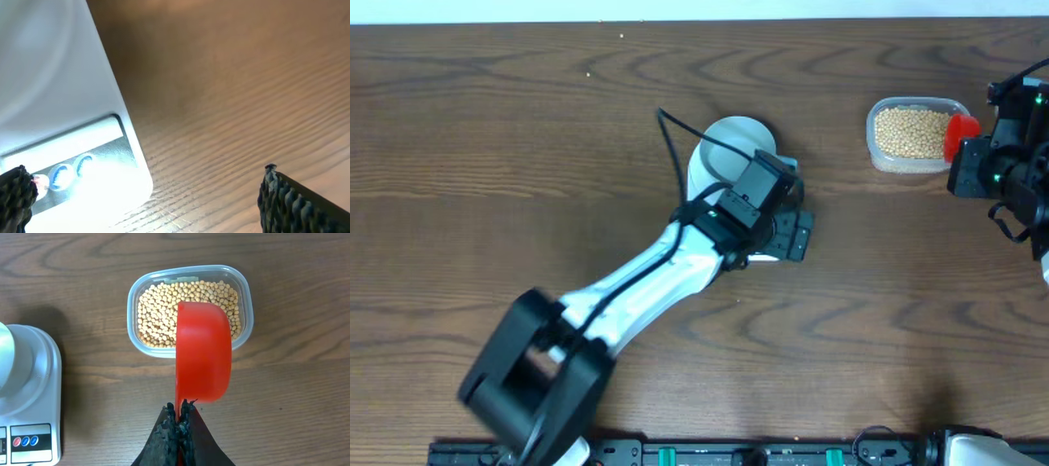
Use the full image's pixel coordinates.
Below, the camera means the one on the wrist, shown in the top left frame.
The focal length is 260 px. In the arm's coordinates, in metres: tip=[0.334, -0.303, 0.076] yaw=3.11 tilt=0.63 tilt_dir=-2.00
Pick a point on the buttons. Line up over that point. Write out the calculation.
Buttons: at (71, 176)
Where the gripper would land: (119, 162)
Offset right in the image: about -0.028 m
Offset up in the image: about -0.007 m
Image right, in the arm's axes = (cos(yaw), sin(yaw)) = (cos(3.11), sin(3.11)) = (-1.000, 0.032)
Image up, in the arm's axes = (-sin(yaw), cos(yaw)) = (-0.032, -1.000)
Move = offset right * image right + offset up * image up = -0.028 * (-1.000, 0.032) + (-0.007) * (-0.032, -1.000) = (0.028, 0.006) m
Goal = tip + move = (0.334, -0.303) + (0.028, 0.006) = (0.362, -0.297) m
Length of the move = sqrt(0.028^2 + 0.006^2) = 0.029 m
Lined up before moving (within 0.02 m)? 0.029 >= 0.02, so no
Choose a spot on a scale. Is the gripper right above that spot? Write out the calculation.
Scale: at (90, 102)
Where the gripper would land: (119, 162)
Offset right in the image: about -0.018 m
Offset up in the image: about 0.035 m
Image right, in the arm's axes = (cos(yaw), sin(yaw)) = (cos(3.11), sin(3.11)) = (-1.000, 0.032)
Image up, in the arm's axes = (-sin(yaw), cos(yaw)) = (-0.032, -1.000)
Move = offset right * image right + offset up * image up = -0.018 * (-1.000, 0.032) + 0.035 * (-0.032, -1.000) = (0.017, -0.036) m
Goal = tip + move = (0.334, -0.303) + (0.017, -0.036) = (0.351, -0.339) m
Length of the move = sqrt(0.017^2 + (-0.036)^2) = 0.040 m
Lined up (within 0.02 m)? 0.040 >= 0.02, so no
